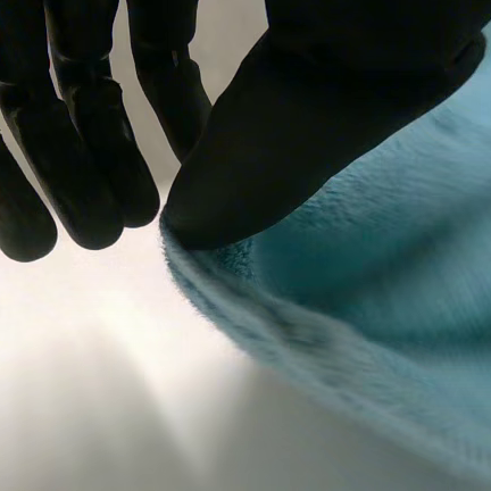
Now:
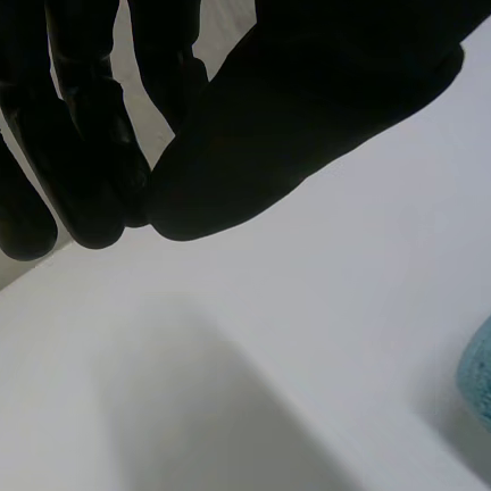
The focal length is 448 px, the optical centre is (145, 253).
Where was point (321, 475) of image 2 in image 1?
out of view
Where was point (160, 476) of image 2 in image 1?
out of view
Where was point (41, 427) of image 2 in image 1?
out of view
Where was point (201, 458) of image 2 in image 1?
out of view
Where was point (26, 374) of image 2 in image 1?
out of view
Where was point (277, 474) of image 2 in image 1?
out of view
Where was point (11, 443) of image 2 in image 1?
out of view
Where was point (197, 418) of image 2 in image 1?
out of view
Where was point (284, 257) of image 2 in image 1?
out of view
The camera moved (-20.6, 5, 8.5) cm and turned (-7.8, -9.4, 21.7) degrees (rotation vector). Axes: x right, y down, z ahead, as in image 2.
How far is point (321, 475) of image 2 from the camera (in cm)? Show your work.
Match in image 1: out of view, so can't triangulate
Depth ≈ 21.4 cm
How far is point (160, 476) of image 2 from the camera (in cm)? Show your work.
Match in image 1: out of view, so can't triangulate
Depth ≈ 25.3 cm
